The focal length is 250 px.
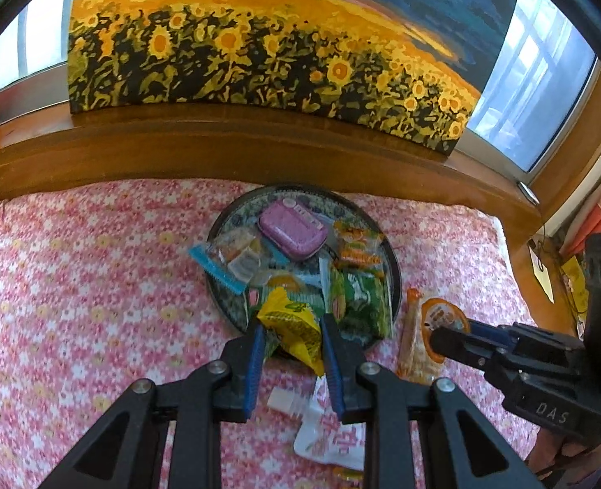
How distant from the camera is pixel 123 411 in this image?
48 mm

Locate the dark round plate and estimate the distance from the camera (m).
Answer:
[386, 247], 0.244 m

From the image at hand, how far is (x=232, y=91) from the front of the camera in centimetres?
20.1

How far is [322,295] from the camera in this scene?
0.588 ft

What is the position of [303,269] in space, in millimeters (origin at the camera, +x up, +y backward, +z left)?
(-22, -217, -2)

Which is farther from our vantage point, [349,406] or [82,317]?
[82,317]

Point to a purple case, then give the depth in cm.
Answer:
[292, 229], 21.9 cm

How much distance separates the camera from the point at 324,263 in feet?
0.656

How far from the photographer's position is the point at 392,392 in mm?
65

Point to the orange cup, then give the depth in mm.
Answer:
[440, 317], 142 mm

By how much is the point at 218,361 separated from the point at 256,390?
0.017 metres

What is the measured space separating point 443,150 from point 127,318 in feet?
1.387

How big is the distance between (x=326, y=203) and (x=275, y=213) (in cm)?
6.6

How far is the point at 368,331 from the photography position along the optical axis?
189mm

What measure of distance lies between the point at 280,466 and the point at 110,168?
281 mm

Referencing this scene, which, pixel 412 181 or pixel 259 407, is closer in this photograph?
pixel 259 407

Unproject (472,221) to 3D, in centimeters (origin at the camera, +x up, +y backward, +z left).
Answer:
(4.3, -35.7, -29.6)

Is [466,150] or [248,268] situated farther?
[466,150]

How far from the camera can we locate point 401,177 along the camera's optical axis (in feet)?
0.919

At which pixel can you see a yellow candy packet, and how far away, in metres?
[290,325], 0.107 metres

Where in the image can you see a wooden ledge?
(259, 138)

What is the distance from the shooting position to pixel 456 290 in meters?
0.270
